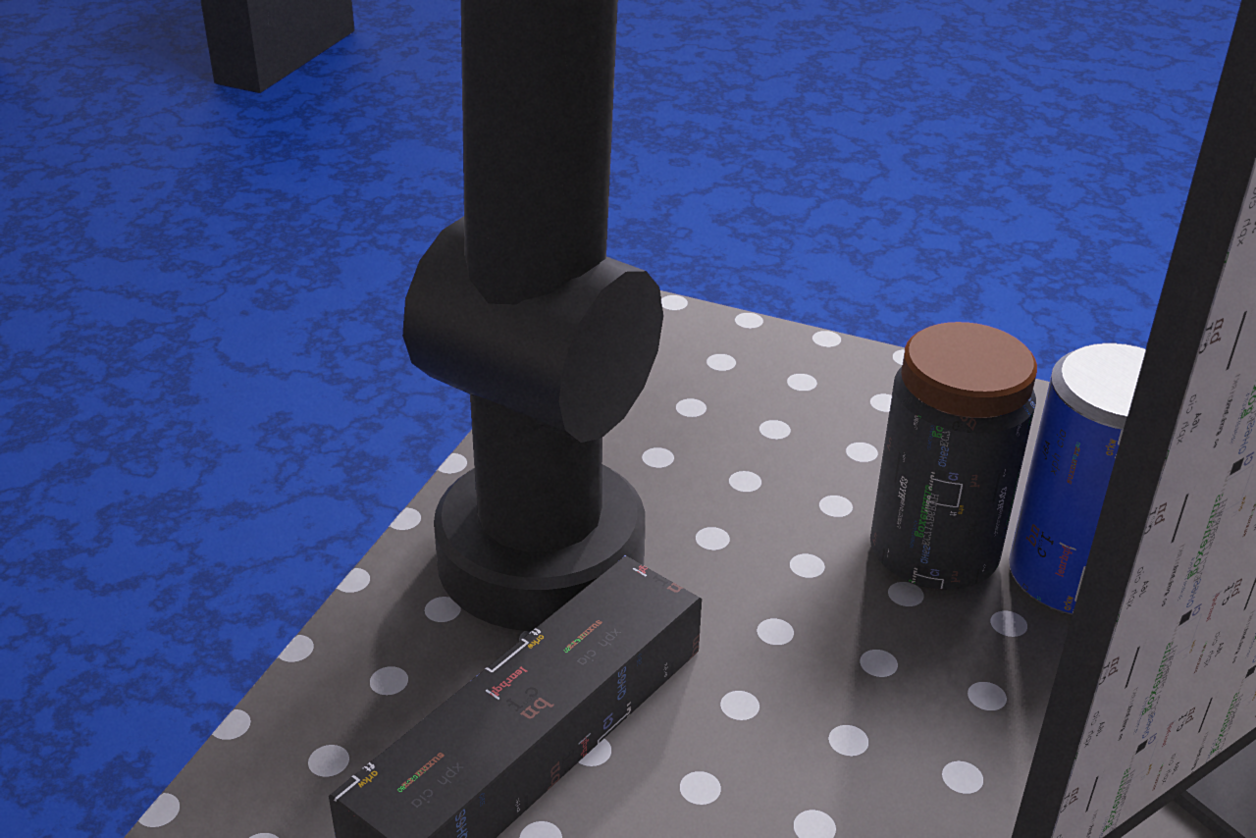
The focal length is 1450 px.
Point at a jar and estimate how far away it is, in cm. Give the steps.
Location: (953, 454)
Endpoints: (932, 588), (976, 324)
Apparent span = sqrt((976 - 932)**2 + (588 - 324)**2) = 268 px
True span ~ 13.2 cm
Depth = focal length * true span / apparent span = 1450 * 13.2 / 268 = 71.4 cm
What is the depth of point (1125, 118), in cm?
275.1
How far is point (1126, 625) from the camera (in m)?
0.40
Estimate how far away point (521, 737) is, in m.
0.60
